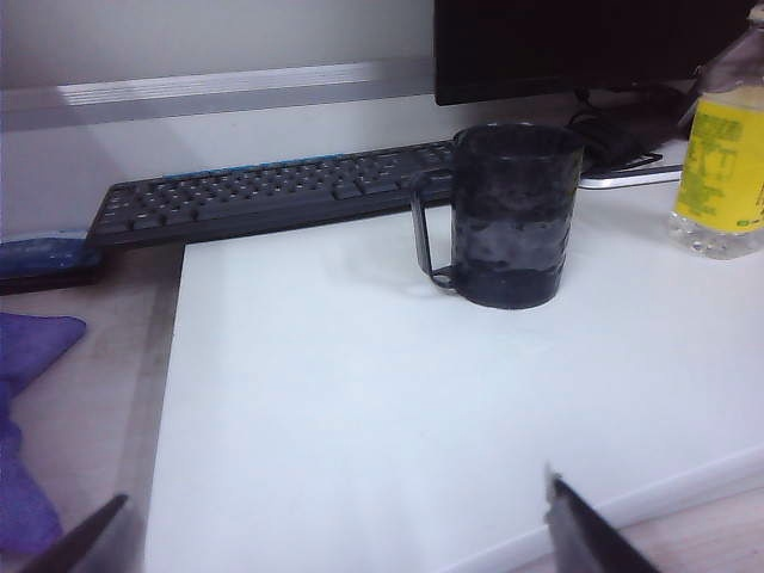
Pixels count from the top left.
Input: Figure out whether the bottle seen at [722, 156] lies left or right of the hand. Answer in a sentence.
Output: Relative to the gripper, the bottle seen at [722, 156] is on the right.
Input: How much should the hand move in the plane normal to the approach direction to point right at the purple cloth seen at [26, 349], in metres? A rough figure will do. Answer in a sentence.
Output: The alignment correction needed for the purple cloth seen at [26, 349] in the gripper frame is 0.25 metres left and 0.15 metres down.
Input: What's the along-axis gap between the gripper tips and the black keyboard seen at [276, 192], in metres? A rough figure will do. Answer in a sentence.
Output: Measured along the approach axis, the fingertips are short of the black keyboard seen at [276, 192] by 0.39 metres.
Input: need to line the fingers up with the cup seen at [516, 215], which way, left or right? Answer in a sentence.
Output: Relative to my fingers, the cup seen at [516, 215] is on my right.
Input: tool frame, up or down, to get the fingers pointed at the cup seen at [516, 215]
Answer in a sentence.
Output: For pointing at the cup seen at [516, 215], the required vertical shift in the gripper's frame is down.
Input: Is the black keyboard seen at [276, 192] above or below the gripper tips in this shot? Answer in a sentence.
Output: The black keyboard seen at [276, 192] appears above the gripper tips in the shot.
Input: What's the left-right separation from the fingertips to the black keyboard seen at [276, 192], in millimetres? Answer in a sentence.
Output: In the left-right direction, the black keyboard seen at [276, 192] is displaced from the claw by 96 millimetres left.
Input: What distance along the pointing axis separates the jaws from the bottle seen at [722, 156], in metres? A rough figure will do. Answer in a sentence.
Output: Looking down the gripper's axis, the fingertips are behind the bottle seen at [722, 156] by 0.30 metres.
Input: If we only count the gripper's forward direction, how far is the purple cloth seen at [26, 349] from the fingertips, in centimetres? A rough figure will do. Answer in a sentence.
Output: The gripper's remaining advance to be level with the purple cloth seen at [26, 349] is 25 centimetres.
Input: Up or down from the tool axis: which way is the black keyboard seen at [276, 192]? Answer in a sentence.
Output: In gripper coordinates, pointing straight at the black keyboard seen at [276, 192] requires the gripper to move down.
